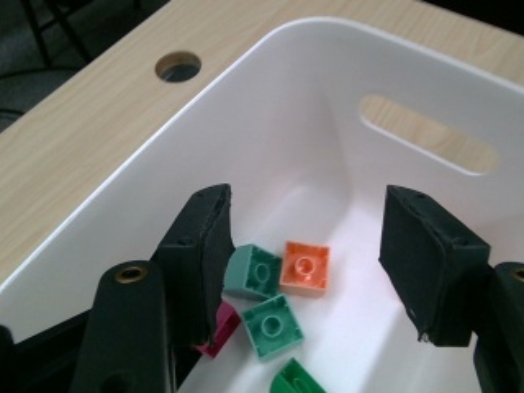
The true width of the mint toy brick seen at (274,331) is 3.1 centimetres.
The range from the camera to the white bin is 23.2 centimetres.
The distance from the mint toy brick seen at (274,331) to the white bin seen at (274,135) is 12.6 centimetres.
